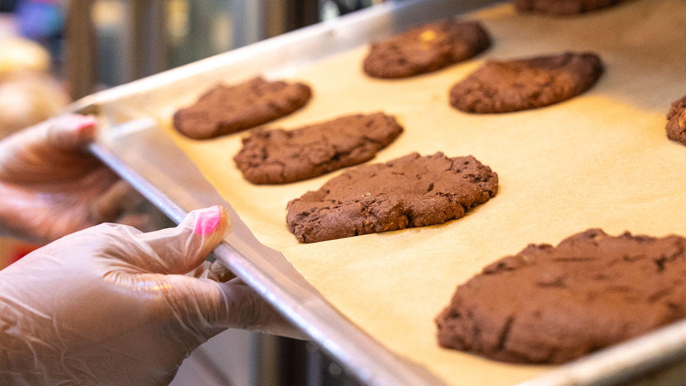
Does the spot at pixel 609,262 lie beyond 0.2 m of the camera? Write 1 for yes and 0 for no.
1
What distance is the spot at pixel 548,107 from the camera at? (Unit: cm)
Depth: 52 cm.
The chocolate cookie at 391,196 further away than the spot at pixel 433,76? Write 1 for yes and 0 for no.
0
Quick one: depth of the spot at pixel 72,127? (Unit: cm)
Close to 58 cm.
